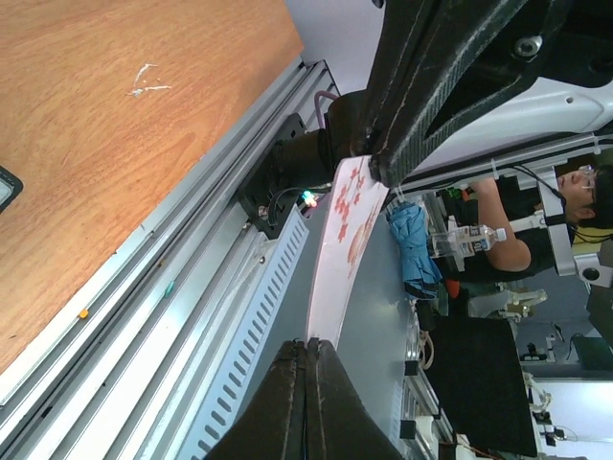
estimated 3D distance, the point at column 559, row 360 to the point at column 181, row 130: 375.0 cm
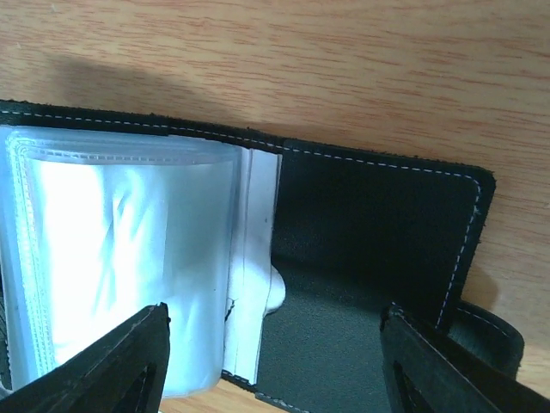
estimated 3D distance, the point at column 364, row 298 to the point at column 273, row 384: 5.3 cm
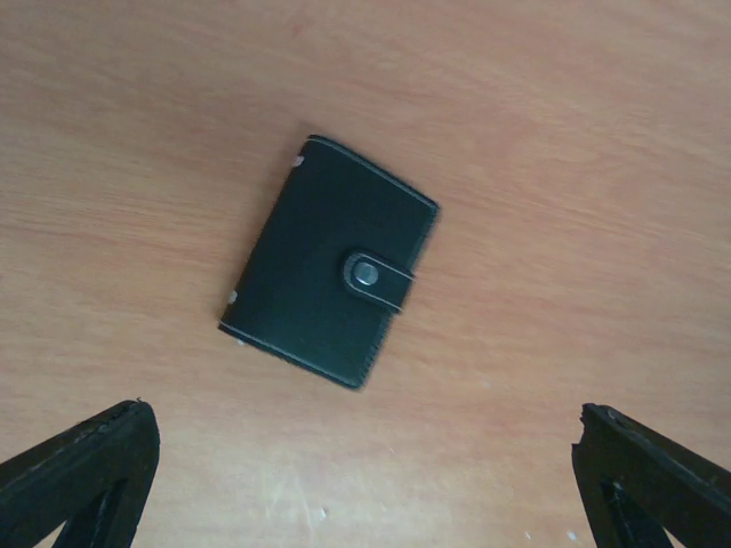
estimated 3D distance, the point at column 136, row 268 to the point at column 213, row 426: 8.4 cm
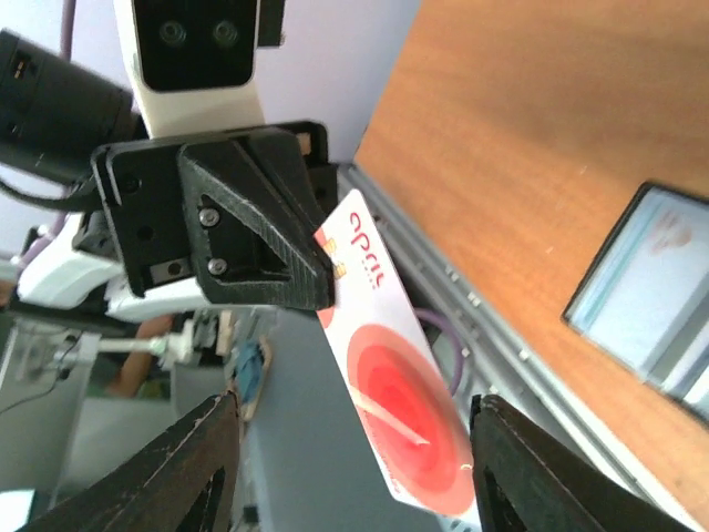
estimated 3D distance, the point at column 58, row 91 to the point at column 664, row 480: 36.8 cm
